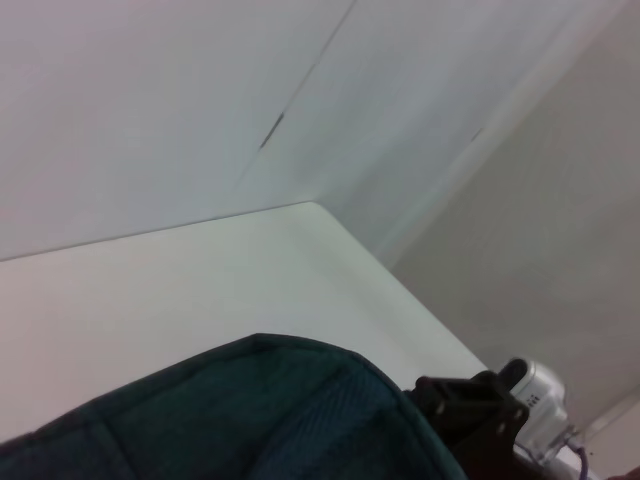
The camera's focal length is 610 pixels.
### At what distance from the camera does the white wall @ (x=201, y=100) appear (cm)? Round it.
roughly 50 cm

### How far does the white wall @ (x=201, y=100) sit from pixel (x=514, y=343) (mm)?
roughly 1336 mm

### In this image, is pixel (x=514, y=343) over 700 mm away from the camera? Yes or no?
yes

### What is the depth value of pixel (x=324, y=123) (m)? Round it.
roughly 0.70 m

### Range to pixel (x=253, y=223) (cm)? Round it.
roughly 74 cm

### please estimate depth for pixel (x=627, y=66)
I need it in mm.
roughly 1375 mm

